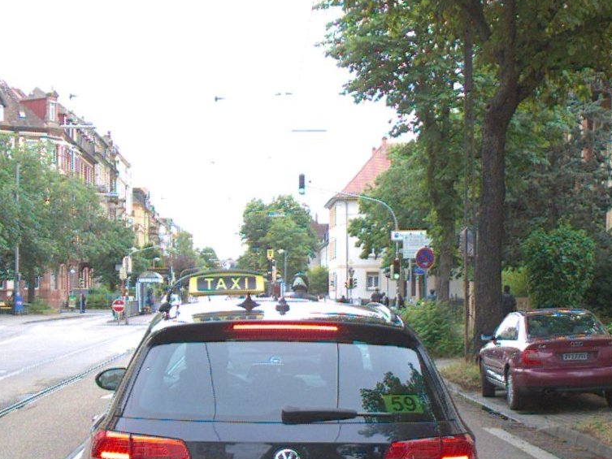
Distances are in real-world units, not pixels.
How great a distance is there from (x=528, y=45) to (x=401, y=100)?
8.56 meters

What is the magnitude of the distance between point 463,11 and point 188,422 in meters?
22.1

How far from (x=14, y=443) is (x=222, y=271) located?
8284 millimetres

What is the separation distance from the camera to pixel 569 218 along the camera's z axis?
1596 inches

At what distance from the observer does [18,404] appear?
18.6m

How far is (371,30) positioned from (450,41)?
5.66 metres

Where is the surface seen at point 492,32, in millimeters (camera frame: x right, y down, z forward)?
(3586, -3586, 25461)

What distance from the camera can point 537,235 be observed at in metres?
37.1

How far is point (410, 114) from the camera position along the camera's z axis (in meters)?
38.2

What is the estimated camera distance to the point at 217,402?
5.04 meters

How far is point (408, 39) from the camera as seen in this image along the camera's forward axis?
109ft

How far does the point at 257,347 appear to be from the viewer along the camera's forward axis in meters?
5.04

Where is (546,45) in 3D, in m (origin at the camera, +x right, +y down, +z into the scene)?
(4.52, -3.31, 24.96)

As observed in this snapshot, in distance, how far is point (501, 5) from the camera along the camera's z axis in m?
24.0

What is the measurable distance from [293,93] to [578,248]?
1199cm

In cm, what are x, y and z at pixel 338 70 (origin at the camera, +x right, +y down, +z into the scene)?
(83, -387, 3366)

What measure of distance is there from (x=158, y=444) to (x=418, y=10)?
24223 mm

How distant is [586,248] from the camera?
36.8m
